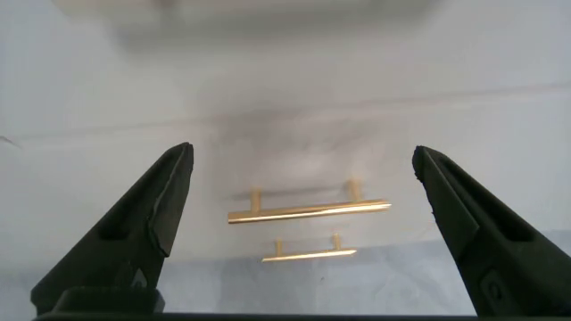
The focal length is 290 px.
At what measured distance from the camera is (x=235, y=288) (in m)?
0.627

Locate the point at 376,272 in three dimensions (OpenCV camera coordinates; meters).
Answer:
(0.200, 0.244, 0.628)

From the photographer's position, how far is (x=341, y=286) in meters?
0.624

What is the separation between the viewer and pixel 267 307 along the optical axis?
2.044ft

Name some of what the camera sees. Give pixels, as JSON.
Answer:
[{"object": "bottom handle", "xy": [310, 255]}]

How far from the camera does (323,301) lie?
61.5cm

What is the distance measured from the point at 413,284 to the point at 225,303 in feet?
1.321

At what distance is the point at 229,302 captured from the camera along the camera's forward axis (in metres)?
0.627

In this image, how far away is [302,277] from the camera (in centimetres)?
63.7

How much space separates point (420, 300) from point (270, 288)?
314 millimetres

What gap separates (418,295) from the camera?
60.1cm

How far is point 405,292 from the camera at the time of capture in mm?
606

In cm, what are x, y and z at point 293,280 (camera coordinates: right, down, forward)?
(1.9, 26.5, 63.8)
